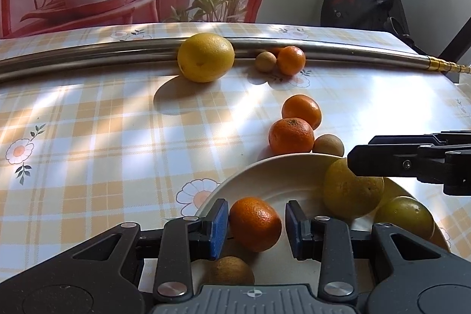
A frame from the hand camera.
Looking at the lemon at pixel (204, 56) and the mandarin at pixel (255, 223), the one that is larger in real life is the lemon.
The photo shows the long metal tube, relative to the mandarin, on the left.
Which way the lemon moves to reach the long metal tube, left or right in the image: left.
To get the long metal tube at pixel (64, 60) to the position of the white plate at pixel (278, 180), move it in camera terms 23 centimetres right, 12 centimetres down and 6 centimetres back.
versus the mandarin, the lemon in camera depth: farther
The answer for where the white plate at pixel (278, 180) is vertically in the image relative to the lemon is down.
